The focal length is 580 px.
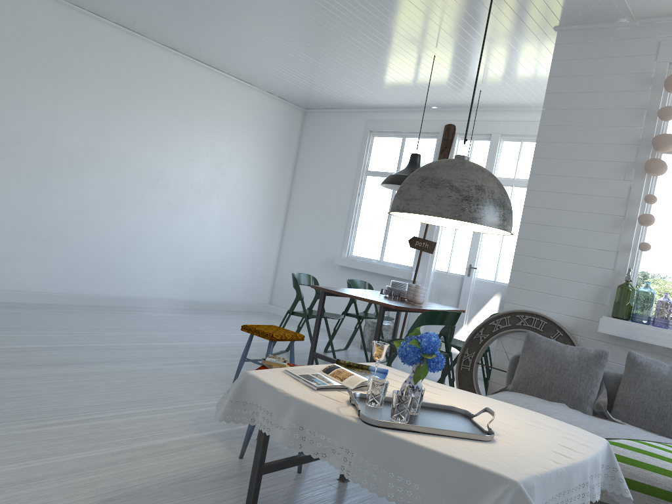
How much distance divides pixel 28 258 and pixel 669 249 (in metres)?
6.87

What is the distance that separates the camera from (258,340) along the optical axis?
7.54 meters

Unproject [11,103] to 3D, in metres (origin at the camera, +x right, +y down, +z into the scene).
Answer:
(-3.73, -1.83, 6.69)

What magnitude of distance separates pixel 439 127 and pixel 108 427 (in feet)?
21.4

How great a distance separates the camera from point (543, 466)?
220cm

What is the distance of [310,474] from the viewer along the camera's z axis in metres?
3.51

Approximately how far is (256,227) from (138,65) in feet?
10.5

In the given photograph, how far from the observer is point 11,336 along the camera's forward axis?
17.8 feet

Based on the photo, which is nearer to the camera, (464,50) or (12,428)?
(12,428)

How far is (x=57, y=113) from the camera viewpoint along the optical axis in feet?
23.3

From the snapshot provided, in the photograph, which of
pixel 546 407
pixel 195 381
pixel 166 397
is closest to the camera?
pixel 546 407

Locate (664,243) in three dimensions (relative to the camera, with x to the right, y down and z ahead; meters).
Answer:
(2.60, -0.15, 4.61)

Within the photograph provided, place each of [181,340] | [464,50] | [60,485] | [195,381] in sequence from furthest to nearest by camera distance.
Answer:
[181,340] > [464,50] > [195,381] > [60,485]

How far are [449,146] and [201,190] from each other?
3.78 meters

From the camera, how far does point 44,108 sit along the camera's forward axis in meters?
6.97

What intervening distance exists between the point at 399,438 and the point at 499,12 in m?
4.26

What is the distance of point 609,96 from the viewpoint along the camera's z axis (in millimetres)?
4911

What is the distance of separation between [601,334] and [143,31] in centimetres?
654

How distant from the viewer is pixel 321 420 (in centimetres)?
242

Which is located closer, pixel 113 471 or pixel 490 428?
pixel 490 428

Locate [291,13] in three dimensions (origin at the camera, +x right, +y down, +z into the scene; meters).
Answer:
(-0.47, -2.59, 6.05)

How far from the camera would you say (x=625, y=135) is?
4801mm

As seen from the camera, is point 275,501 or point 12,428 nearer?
point 275,501
